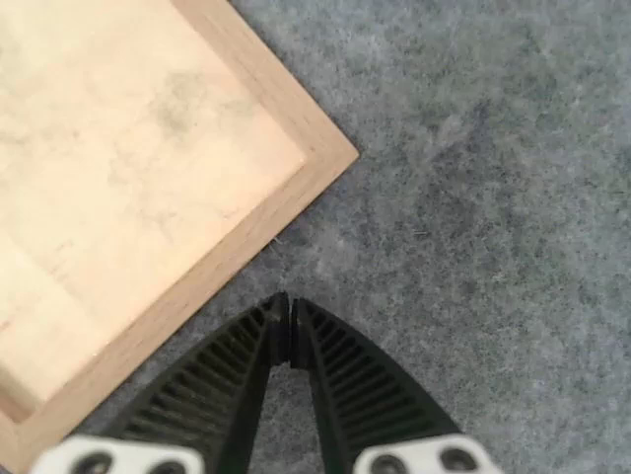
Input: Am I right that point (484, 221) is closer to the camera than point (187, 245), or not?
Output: No
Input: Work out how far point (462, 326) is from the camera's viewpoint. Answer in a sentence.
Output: Measured from the camera, point (462, 326) is 14.5 centimetres away.
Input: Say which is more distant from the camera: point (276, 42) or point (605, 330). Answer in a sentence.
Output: Comparing point (276, 42) with point (605, 330), the object at greater depth is point (605, 330).
